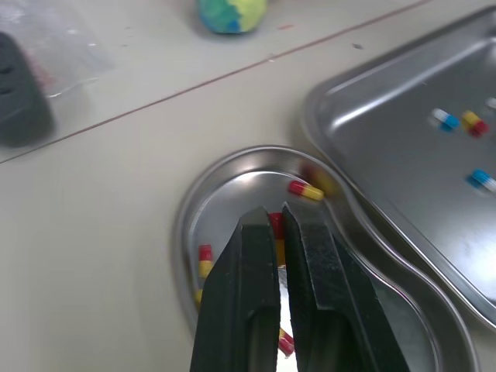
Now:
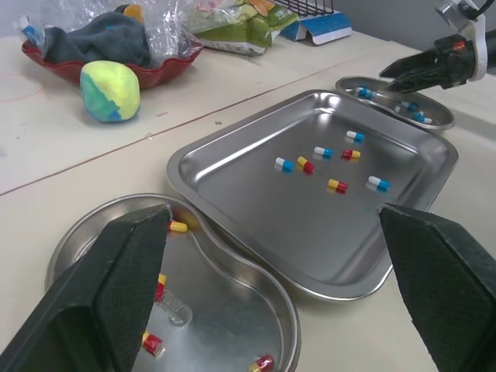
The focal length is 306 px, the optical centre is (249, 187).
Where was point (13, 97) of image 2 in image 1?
out of view
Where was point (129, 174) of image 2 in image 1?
[250, 110]
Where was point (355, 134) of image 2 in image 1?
out of view
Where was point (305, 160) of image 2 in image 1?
[476, 118]
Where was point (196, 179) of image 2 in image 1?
[333, 130]
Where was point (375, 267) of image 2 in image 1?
out of view
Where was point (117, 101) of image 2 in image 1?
[240, 7]
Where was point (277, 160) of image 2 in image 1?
[437, 112]
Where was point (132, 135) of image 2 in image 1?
[251, 54]
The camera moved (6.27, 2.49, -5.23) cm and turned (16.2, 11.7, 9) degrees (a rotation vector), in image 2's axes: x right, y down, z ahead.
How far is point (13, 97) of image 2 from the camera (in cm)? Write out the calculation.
Same point in image 1: out of view, so can't triangulate
Depth by eye ≈ 37.8 cm
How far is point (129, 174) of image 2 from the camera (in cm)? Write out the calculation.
Same point in image 1: (250, 110)
Lens distortion: small
Corrected for the turn = (250, 110) rotated by (-16.2, -11.7, -9) degrees = (182, 203)
Disparity in x = 182 - 129 = 53 px
Pixels from centre = 182 - 249 = -67 px
Depth = (focal length × move right - pixels from centre × move ahead) / disparity = (306 × 6.27 - (-67) × (-5.23)) / 53 = (1918.62 - 350.41) / 53 = 1568.21 / 53 = 29.6 cm
